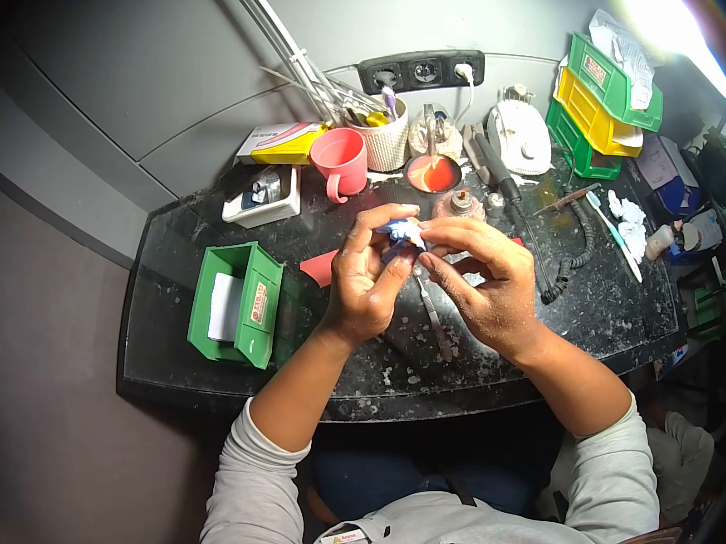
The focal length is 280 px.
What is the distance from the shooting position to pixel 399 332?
365 millimetres

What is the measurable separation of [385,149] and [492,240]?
27.3cm

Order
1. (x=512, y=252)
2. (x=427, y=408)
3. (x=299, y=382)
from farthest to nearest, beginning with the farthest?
(x=427, y=408) → (x=299, y=382) → (x=512, y=252)

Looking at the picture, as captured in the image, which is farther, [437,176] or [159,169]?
[159,169]

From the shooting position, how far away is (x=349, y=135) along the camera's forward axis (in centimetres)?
40.9

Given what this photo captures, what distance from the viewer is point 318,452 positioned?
0.519 metres

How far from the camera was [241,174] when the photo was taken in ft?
1.457

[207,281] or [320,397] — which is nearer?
[320,397]

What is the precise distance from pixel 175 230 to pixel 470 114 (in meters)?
0.687

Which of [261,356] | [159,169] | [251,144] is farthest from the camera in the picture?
[159,169]

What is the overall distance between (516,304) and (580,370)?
0.436 ft

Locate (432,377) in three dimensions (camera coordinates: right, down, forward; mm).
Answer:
(91, 135, 335)

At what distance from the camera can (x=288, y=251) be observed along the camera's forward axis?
0.448 m

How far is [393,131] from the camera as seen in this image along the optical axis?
0.381 m

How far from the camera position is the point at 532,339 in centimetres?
21.8

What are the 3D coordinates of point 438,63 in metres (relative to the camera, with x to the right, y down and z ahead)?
(0.130, -0.351, 0.359)

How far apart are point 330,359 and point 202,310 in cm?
22.1

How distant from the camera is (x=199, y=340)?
34.6cm

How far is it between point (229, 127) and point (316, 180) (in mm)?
212

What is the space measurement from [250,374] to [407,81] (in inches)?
21.47

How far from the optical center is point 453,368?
33.4 cm

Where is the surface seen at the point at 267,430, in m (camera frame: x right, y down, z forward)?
(-0.112, 0.189, 0.280)
